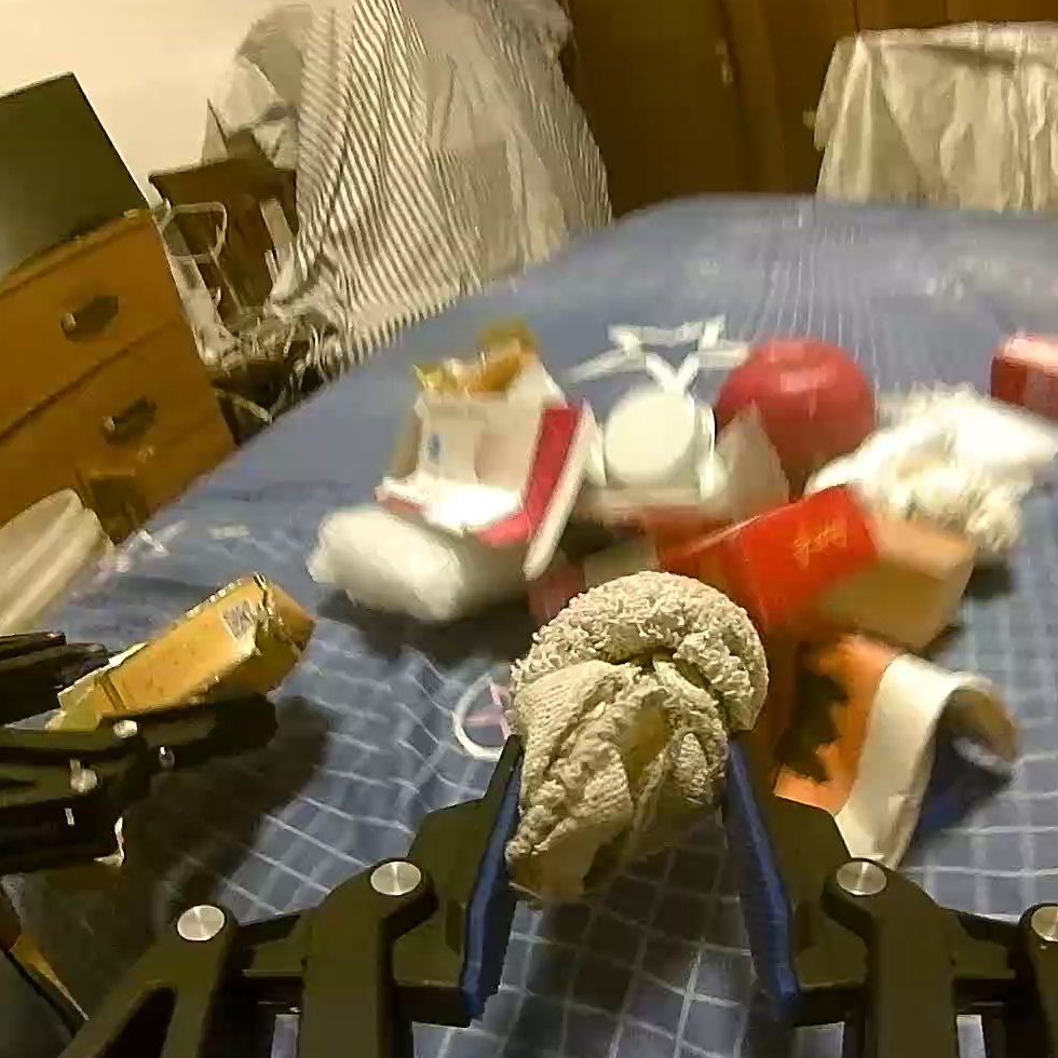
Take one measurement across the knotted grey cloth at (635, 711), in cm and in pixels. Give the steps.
Physical span ≈ 5.3 cm
Edges: (633, 575), (638, 861)
Span in pixels = √((638 - 633)² + (861 - 575)²) = 286 px
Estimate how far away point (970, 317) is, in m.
0.457
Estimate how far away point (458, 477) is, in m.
0.238
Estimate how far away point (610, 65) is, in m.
2.005
